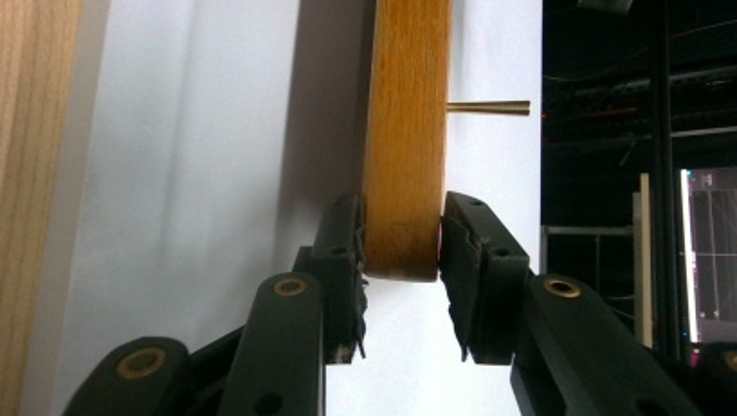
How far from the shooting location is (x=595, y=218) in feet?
6.099

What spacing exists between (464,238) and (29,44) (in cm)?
11.6

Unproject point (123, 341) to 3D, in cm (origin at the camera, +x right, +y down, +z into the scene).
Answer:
(-6.3, 3.4, 9.8)

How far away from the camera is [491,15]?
0.347m

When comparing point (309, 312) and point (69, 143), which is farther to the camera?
point (69, 143)

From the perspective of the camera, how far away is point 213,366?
2.49 inches

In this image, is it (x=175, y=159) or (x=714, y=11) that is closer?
(x=175, y=159)

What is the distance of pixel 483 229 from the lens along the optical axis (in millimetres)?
85

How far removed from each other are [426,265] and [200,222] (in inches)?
2.67

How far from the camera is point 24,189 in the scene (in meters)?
0.094

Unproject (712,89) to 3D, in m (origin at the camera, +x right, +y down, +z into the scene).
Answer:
(1.563, -0.541, 1.790)

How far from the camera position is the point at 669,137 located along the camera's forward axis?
1.193 metres

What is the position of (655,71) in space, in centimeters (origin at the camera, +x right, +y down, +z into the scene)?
(91.1, -43.6, 124.8)

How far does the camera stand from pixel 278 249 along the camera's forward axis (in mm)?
142

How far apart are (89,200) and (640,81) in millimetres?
2038

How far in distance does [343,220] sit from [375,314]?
115 mm

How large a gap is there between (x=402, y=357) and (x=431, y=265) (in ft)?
0.422

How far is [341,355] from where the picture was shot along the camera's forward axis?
79mm

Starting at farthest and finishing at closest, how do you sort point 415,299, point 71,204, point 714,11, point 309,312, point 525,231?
point 714,11 > point 525,231 > point 415,299 > point 71,204 > point 309,312

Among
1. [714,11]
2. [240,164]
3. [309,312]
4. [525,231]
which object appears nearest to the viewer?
[309,312]

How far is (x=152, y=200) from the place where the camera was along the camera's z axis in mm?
105

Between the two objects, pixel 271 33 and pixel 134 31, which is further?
pixel 271 33

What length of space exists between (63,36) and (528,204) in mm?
439
